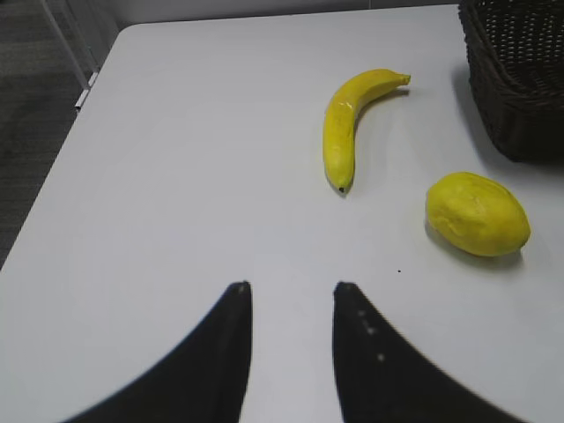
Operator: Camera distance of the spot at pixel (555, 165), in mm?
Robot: ~410 mm
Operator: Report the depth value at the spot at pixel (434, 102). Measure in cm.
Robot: ~47 cm
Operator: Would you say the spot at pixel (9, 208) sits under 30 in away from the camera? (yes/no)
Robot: No
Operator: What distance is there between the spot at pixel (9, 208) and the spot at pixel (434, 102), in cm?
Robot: ~138 cm
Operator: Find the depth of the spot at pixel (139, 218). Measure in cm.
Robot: ~40 cm
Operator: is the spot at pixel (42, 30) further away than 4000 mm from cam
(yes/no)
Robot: No
